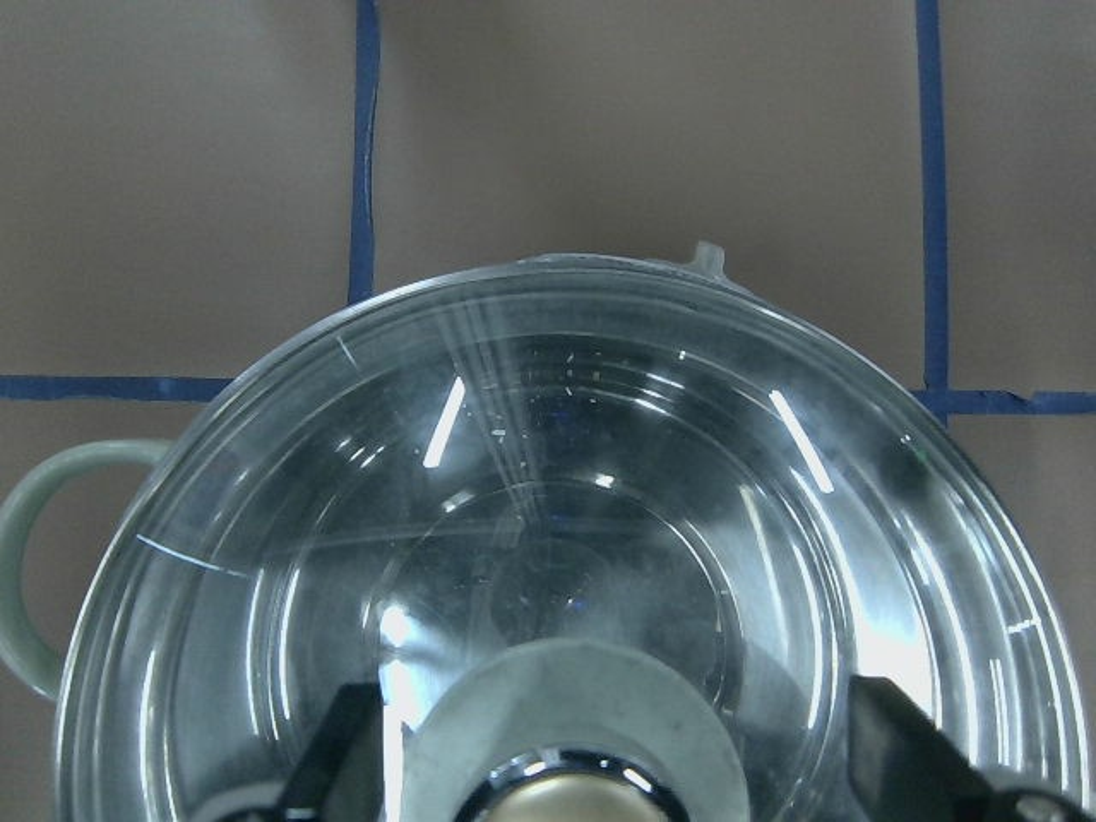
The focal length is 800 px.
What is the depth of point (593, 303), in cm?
20.7
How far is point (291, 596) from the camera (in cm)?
24.9
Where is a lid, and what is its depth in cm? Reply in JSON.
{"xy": [600, 452], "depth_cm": 27.5}
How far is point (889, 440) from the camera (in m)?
0.21
